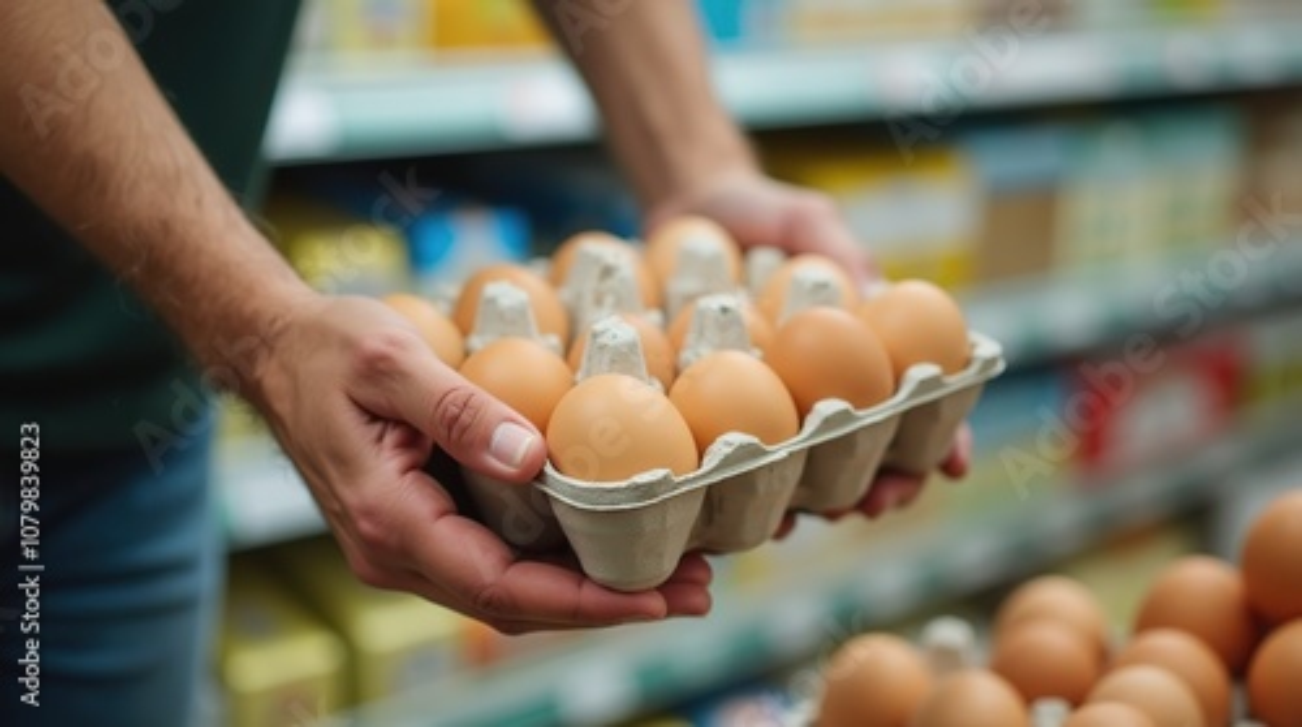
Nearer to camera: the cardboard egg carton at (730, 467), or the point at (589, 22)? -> The cardboard egg carton at (730, 467).
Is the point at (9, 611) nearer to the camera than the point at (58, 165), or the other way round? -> The point at (58, 165).
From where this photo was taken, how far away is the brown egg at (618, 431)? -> 69.9cm.
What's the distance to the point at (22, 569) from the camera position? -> 89.0cm.
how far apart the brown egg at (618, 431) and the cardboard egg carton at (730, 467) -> 4.1cm.
